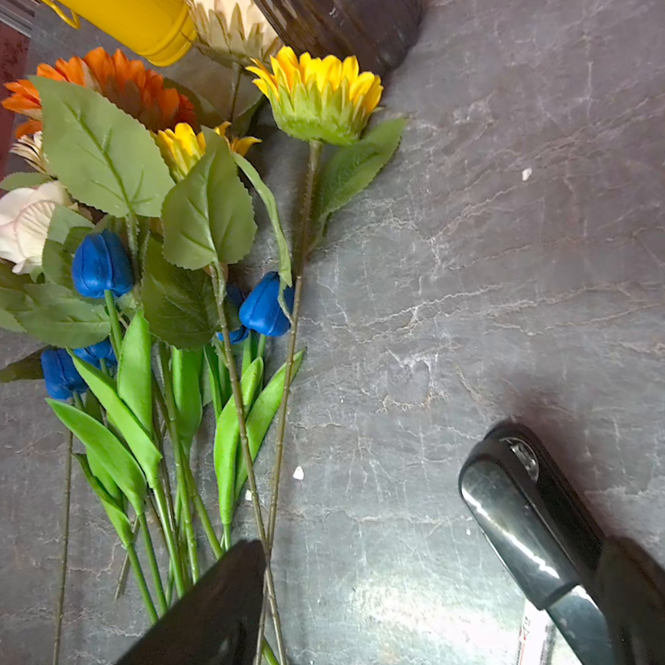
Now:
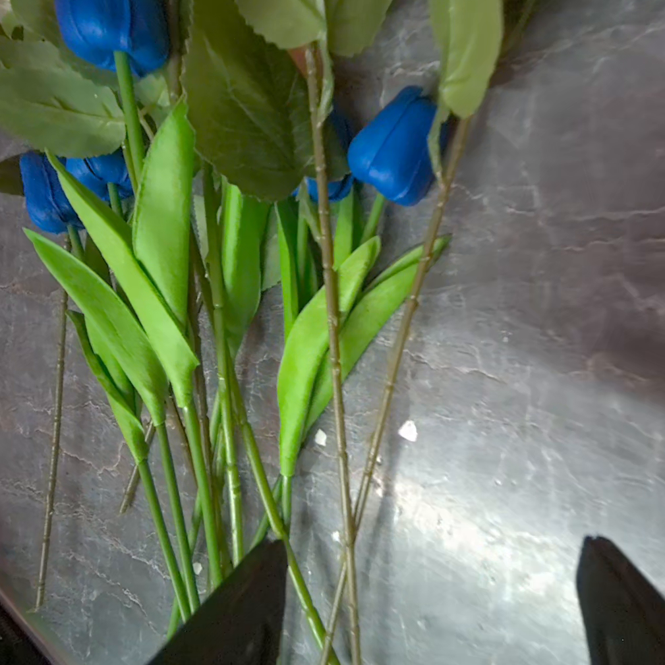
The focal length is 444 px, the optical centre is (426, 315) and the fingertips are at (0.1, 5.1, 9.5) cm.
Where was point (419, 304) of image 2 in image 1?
[292, 391]
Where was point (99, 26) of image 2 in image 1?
[96, 280]
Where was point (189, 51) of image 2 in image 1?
[143, 280]
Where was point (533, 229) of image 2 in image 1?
[347, 334]
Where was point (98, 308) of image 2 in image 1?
[96, 441]
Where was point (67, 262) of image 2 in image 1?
[74, 414]
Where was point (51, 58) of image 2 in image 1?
[65, 294]
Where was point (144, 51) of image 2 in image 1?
[120, 285]
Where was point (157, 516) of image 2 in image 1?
[144, 590]
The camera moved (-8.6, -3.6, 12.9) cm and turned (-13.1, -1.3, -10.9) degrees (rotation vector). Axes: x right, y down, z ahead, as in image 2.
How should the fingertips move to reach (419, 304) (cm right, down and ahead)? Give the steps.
Match in image 1: (292, 391)
Lens distortion: small
Corrected for the turn = (292, 391) rotated by (13.1, 1.3, 10.9) degrees = (302, 264)
Shift in x = 302 − 419 = -117 px
Pixels from centre = 302 − 426 = -124 px
Depth = (focal length × move right − pixels from centre × move ahead) / shift = (444 × (-8.6) − (-124) × 12.9) / (-117) = (-3818.4 − (-1599.6)) / (-117) = -2218.8 / (-117) = 19.0 cm
Right of the camera = (x − centre x) × depth / focal length = (419 − 426) × 19.0 / 444 = -0.3 cm
Down from the camera = (y − centre y) × depth / focal length = (304 − 315) × 19.0 / 444 = -0.5 cm
Offset = (right, down, depth) − fingertips = (-0.3, -0.5, 19.0) − (0.1, 5.1, 9.5) = (-0.4, -5.6, 9.5) cm
If I closed now, would that point be between the fingertips? no
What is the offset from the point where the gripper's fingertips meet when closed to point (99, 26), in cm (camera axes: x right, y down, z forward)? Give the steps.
Match in image 1: (96, 280)
Lens distortion: small, but non-square pixels can throw off triangulation
Depth by eye ≈ 14.8 cm
Right of the camera ≈ -10.9 cm
Down from the camera ≈ -9.0 cm
Offset = (right, down, depth) − fingertips = (-10.9, -9.0, 14.8) − (0.1, 5.1, 9.5) = (-11.0, -14.1, 5.3) cm
If I closed now, would that point be between the fingertips? no
